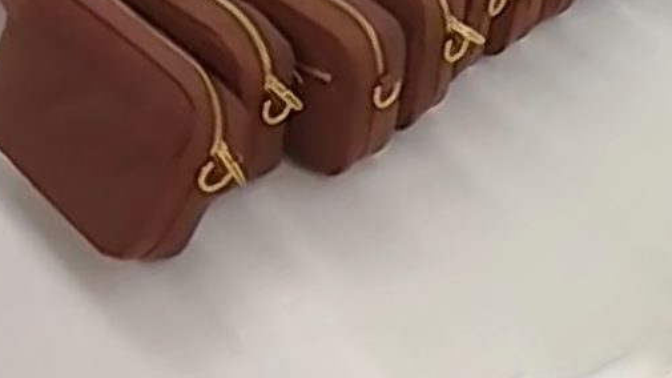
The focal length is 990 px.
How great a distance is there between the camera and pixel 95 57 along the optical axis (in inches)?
23.70

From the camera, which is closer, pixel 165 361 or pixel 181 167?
pixel 181 167

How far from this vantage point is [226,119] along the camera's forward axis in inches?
23.91

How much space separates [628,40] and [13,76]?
528 millimetres

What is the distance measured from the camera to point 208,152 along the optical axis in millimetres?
588

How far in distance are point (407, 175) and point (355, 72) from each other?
0.107 meters

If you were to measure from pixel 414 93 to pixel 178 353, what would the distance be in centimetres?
24.5

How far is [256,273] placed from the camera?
703 millimetres

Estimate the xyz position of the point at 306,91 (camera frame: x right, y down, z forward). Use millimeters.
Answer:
(-20, -66, 676)

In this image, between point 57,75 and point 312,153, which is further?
point 312,153

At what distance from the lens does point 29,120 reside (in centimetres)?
63.3

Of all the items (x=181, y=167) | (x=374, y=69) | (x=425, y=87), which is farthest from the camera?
(x=425, y=87)

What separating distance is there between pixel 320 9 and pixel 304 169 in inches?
4.73

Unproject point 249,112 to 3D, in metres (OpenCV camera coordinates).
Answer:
(-0.054, -0.048, 0.627)

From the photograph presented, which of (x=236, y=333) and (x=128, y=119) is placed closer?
(x=128, y=119)

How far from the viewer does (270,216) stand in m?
0.708

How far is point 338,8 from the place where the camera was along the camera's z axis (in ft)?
2.150

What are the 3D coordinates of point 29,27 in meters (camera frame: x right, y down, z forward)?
(-0.194, -0.102, 0.632)

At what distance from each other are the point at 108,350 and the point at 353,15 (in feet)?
0.926

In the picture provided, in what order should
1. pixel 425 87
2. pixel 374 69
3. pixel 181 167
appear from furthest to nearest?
pixel 425 87
pixel 374 69
pixel 181 167

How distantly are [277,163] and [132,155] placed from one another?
0.143 m

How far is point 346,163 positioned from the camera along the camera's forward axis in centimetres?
70.1

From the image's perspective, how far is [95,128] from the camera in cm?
60.6
